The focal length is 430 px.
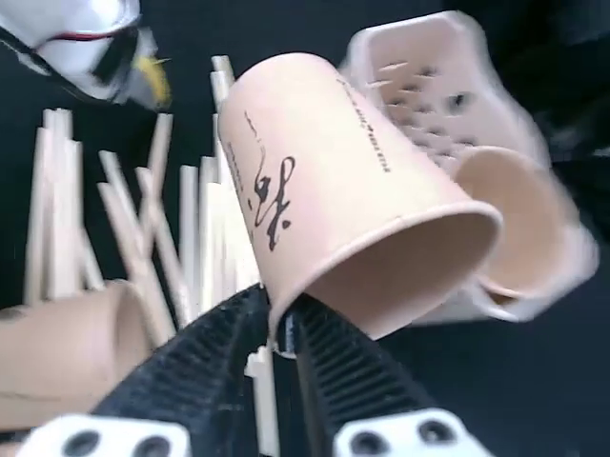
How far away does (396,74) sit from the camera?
25.8 cm

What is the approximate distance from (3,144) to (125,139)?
0.07 m

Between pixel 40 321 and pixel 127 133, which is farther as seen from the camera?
pixel 127 133

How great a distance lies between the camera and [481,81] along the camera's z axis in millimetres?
231

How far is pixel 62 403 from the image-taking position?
20.2 cm

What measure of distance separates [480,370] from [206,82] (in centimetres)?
32.5

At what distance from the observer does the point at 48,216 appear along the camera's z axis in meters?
0.28

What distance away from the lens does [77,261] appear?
0.890ft

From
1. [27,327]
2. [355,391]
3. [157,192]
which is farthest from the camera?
[157,192]

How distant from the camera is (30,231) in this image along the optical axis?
270 mm

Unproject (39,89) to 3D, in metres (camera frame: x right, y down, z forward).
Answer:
(-0.190, -0.096, 0.296)

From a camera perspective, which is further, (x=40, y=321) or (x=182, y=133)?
(x=182, y=133)

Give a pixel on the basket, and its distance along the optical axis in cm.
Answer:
(419, 85), 26.0 cm

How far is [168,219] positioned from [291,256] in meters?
0.21

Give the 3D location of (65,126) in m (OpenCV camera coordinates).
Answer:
(-0.171, -0.071, 0.296)

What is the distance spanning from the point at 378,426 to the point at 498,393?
33.1 centimetres

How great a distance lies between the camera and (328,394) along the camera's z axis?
89 mm

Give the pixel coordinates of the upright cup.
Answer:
(510, 228)

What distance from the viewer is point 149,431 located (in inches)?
2.96
